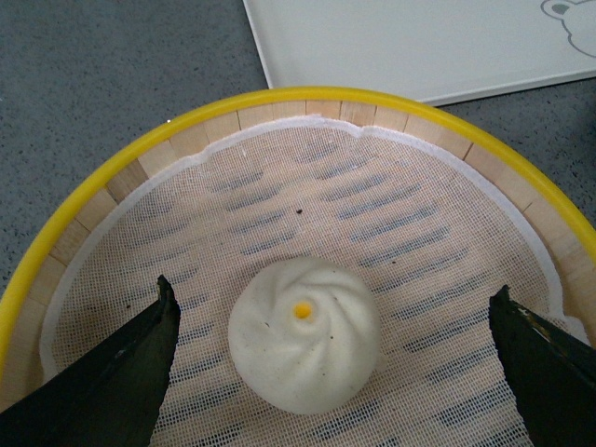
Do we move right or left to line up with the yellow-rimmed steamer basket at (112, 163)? left
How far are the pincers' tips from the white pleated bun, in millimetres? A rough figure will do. ~25 mm
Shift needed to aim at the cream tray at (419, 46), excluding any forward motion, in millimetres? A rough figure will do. right by 93 mm / up by 48 mm
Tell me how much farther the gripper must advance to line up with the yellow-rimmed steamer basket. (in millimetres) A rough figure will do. ~74 mm
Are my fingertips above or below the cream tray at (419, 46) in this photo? below
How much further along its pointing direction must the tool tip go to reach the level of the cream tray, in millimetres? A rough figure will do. ~263 mm
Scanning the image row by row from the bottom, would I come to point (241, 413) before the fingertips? yes
